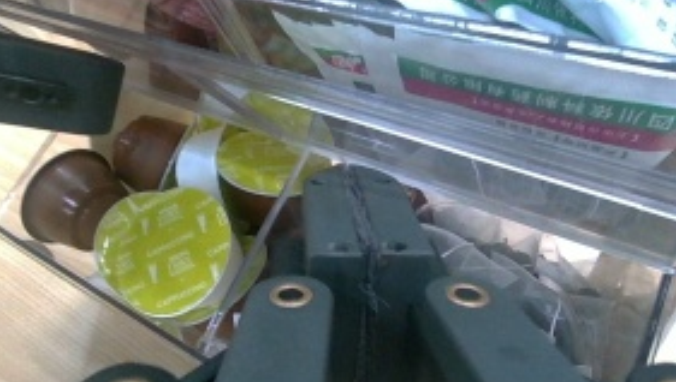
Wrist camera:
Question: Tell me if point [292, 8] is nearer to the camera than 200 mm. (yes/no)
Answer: Yes.

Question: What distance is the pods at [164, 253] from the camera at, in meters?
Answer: Looks like 0.205 m.

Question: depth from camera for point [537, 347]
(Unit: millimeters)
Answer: I'd say 63 mm.

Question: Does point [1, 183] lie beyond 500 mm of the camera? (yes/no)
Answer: No.

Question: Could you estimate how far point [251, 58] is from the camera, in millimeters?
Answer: Around 155 mm.

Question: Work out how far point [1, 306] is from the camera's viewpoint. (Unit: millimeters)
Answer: Point [1, 306] sits about 294 mm away.

